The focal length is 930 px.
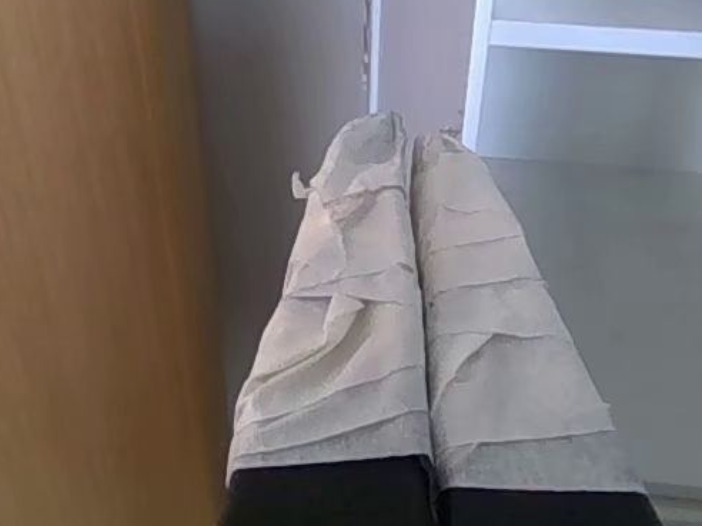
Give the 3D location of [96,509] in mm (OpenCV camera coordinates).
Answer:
(-145, 139, 531)

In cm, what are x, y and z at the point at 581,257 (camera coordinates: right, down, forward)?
(27.0, -0.8, 111.3)

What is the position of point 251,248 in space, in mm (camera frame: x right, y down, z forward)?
(-60, -9, 555)

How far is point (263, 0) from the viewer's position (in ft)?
1.46

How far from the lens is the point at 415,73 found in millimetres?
480

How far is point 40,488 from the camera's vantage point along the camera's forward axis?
1.652 ft

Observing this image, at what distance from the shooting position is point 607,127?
3.942 feet

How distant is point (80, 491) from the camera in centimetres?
51.6

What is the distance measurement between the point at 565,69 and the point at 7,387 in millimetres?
866

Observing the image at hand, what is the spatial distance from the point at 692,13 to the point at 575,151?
0.64 meters

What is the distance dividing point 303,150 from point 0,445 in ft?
0.72

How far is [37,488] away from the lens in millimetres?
503

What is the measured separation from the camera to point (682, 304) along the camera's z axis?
3.483ft

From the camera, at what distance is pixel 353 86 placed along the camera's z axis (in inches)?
18.72

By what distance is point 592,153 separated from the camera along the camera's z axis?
1.23m
